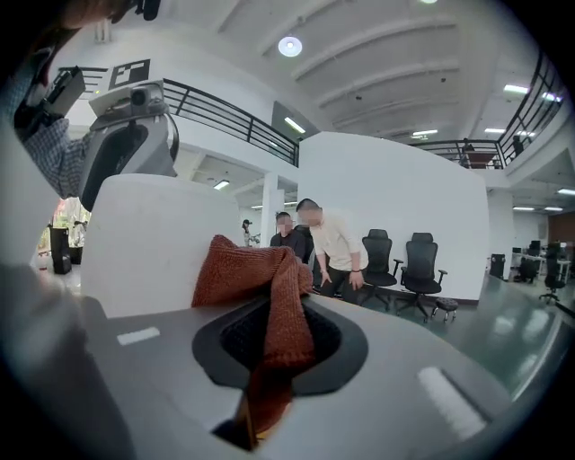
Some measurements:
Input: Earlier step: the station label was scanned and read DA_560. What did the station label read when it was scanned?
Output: DA_560
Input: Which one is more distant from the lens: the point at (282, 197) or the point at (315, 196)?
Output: the point at (315, 196)
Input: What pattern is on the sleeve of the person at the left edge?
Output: The sleeve has a small checked pattern.
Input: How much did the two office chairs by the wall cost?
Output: The photo can't tell me that.
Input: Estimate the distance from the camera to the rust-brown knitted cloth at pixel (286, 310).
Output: roughly 8 centimetres
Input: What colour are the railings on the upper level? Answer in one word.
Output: Black
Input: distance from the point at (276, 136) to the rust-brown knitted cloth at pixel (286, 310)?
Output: roughly 385 centimetres
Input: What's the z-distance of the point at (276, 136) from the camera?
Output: roughly 311 centimetres
